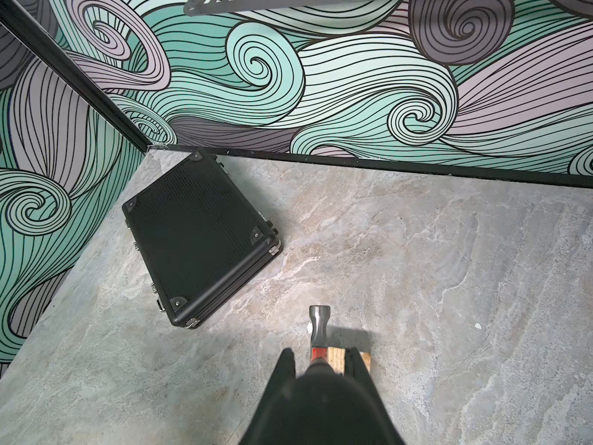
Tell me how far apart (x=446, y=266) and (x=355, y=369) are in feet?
1.280

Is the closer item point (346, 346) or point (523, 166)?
point (346, 346)

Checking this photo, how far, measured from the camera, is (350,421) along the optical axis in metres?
0.063

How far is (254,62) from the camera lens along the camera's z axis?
0.453m

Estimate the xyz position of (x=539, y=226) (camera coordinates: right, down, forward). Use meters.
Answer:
(0.410, 0.007, 0.388)

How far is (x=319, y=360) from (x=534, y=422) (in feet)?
1.272

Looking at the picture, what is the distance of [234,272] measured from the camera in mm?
425

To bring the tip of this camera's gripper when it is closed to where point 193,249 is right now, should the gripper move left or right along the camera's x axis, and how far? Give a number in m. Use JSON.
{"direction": "left", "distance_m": 0.189}

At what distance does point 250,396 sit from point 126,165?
0.665m

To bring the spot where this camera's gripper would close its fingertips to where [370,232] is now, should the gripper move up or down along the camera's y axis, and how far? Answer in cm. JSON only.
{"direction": "up", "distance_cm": 3.3}

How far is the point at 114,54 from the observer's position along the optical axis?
1.763ft

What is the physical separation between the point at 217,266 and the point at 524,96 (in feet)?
1.796

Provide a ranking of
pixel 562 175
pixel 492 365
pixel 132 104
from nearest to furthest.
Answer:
pixel 492 365
pixel 562 175
pixel 132 104

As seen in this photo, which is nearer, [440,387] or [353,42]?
[440,387]

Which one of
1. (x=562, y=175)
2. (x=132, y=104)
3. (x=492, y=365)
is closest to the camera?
(x=492, y=365)

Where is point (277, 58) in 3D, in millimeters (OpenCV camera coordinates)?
(-31, -264, 434)

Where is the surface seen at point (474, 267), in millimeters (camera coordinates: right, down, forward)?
(291, 68, 386)

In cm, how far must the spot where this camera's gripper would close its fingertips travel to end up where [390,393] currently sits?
32.6

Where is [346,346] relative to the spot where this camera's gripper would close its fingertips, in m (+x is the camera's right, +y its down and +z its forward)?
(0.070, 0.128, 0.286)

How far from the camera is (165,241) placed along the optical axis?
48.1 centimetres

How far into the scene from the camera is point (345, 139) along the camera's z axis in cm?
53.2

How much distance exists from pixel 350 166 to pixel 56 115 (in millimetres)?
656

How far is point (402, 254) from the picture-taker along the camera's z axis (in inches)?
16.69

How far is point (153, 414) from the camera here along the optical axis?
412mm

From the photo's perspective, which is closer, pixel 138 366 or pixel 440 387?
pixel 440 387

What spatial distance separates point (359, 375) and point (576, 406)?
428mm

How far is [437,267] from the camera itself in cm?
40.0
